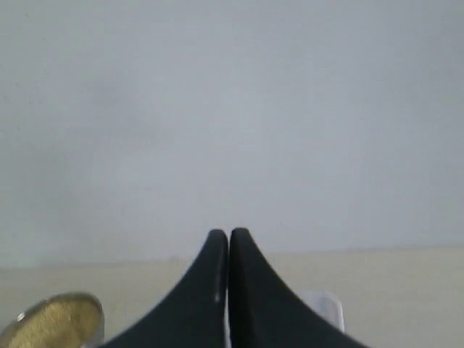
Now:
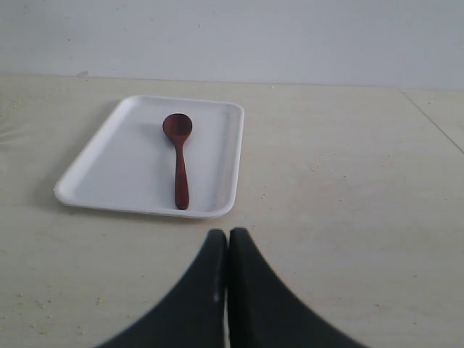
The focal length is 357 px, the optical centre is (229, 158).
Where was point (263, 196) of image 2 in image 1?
out of view
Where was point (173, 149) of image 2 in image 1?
out of view
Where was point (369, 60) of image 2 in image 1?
out of view
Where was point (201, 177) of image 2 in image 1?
out of view
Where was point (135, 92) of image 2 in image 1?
hidden
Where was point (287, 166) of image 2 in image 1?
out of view
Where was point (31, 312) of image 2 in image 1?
out of view
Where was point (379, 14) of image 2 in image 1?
out of view
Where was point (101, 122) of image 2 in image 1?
hidden
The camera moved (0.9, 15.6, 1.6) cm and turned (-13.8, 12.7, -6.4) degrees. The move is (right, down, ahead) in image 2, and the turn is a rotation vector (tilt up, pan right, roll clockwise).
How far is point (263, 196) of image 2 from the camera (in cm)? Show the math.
Same point in image 1: out of view, so can't triangulate
Estimated depth ≈ 40.9 cm
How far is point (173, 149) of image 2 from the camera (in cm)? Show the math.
Same point in image 1: out of view, so can't triangulate
Estimated depth ≈ 47.9 cm
